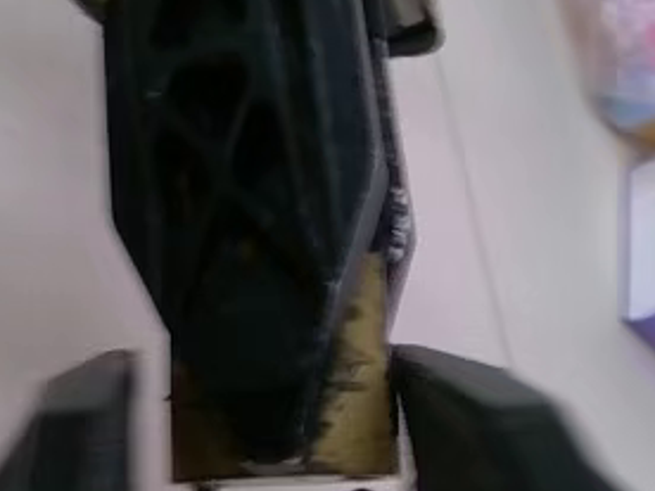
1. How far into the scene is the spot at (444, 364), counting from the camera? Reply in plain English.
That's 93 mm.
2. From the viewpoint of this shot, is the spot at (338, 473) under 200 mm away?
Yes
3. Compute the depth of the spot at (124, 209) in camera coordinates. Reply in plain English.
Estimated at 95 mm.
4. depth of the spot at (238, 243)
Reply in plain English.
The spot at (238, 243) sits about 91 mm away.
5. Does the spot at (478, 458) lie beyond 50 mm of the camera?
Yes
